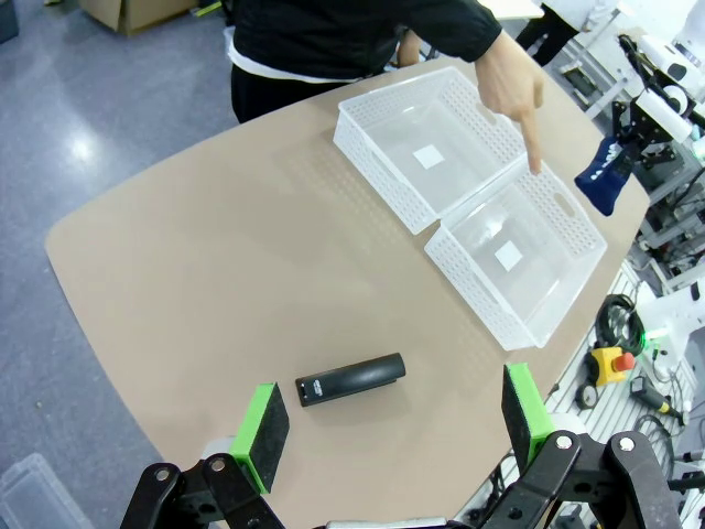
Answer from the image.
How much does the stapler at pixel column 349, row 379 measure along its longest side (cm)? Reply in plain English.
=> That's around 11.9 cm.
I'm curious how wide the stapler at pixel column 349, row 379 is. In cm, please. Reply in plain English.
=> 3.1 cm, roughly.
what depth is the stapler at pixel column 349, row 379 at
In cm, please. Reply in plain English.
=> 41.6 cm, roughly.
